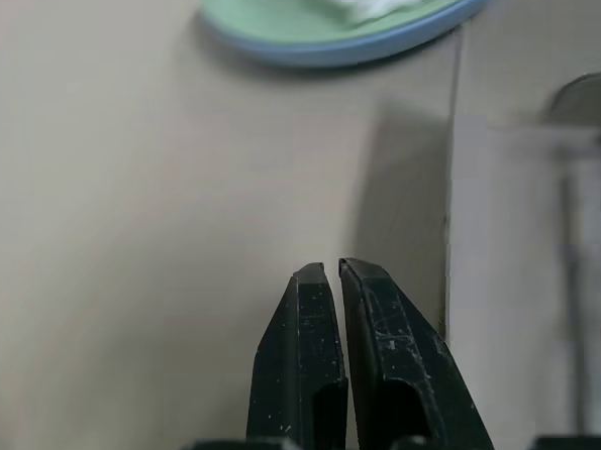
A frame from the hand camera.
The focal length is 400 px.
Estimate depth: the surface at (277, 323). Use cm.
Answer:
7.3 centimetres, roughly.
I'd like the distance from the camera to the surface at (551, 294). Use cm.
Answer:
Maybe 12.0 centimetres.
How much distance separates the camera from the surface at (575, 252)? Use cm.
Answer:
12.6 centimetres or so.
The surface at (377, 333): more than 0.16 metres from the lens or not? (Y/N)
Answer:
N
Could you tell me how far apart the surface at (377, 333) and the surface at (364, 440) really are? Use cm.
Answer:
roughly 1.9 centimetres
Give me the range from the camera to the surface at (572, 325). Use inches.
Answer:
That's 4.5 inches.
